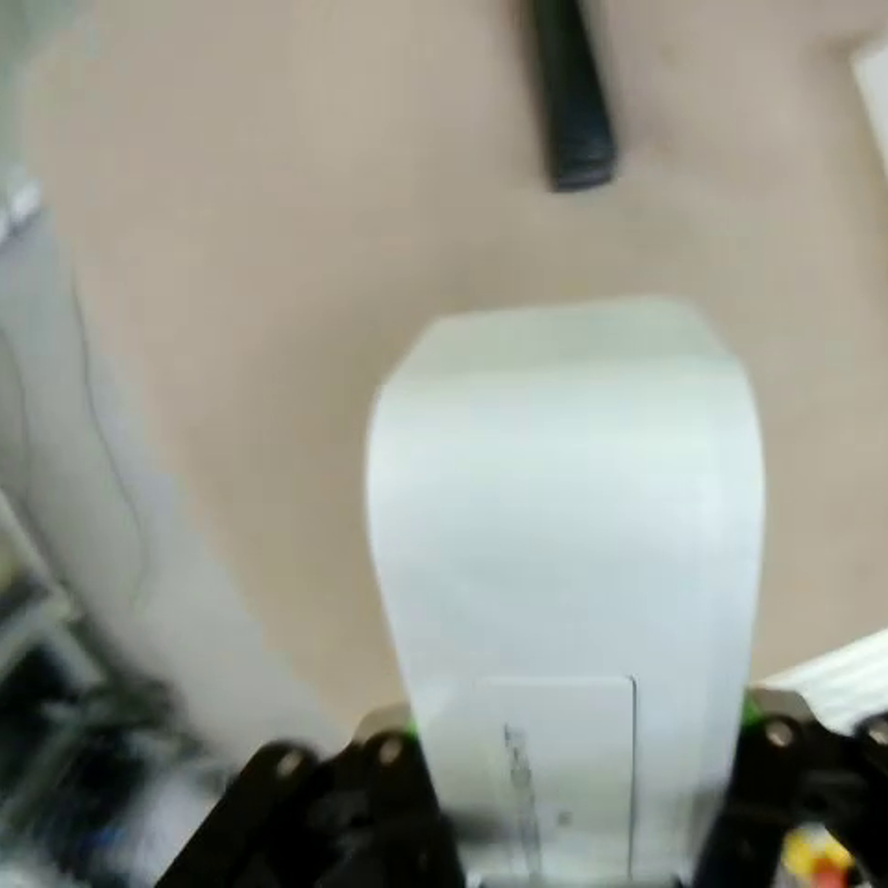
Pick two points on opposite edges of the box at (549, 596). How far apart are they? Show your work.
Actual size ≈ 5.0 cm
Endpoints: (384, 604), (759, 586)
Size in pixels = √((759 − 384)² + (604 − 586)²) = 375 px
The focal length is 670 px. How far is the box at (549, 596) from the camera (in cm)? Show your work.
Distance from the camera = focal length × actual size / size in pixels = 670 × 5.0 / 375 = 8.9 cm
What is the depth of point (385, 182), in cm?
33.1
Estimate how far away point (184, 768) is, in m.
1.671
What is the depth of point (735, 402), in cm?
8.4
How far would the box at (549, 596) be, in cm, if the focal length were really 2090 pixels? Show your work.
Distance from the camera = focal length × actual size / size in pixels = 2090 × 5.0 / 375 = 27.9 cm
